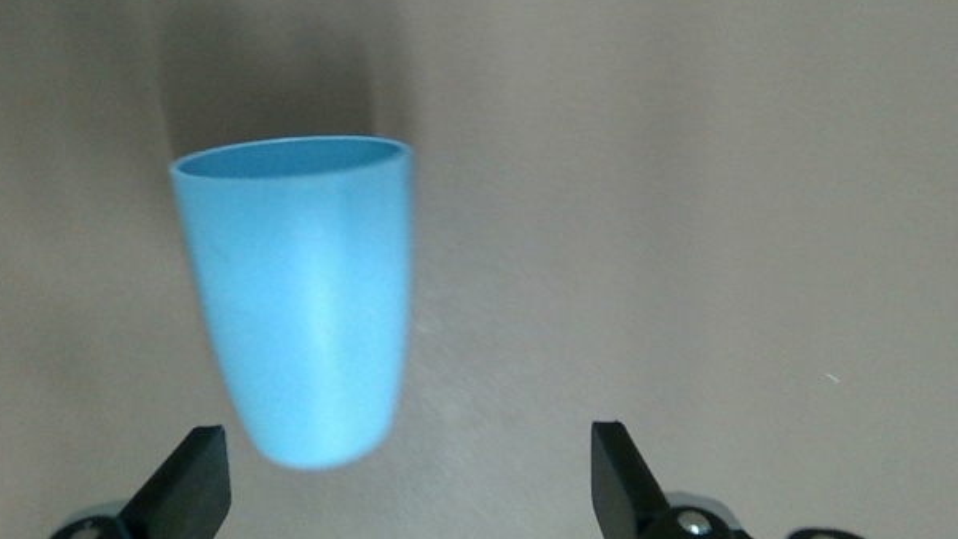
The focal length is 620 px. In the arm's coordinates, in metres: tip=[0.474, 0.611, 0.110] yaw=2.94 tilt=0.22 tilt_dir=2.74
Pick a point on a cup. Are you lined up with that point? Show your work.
Cup: pixel (297, 224)
Going straight down, the gripper lands at: (391, 372)
Error right in the image ≈ -0.027 m
Error up in the image ≈ 0.055 m
Image right, in the arm's axes = (cos(yaw), sin(yaw)) = (cos(2.94), sin(2.94)) = (-0.980, 0.200)
Image up, in the arm's axes = (-sin(yaw), cos(yaw)) = (-0.200, -0.980)
Move = error right * image right + error up * image up = -0.027 * (-0.980, 0.200) + 0.055 * (-0.200, -0.980) = (0.015, -0.059) m
New position = tip + move = (0.474, 0.611) + (0.015, -0.059) = (0.489, 0.552) m
Length of the move = sqrt(0.015^2 + (-0.059)^2) = 0.061 m
Lined up (within 0.02 m)? 0.061 >= 0.02, so no
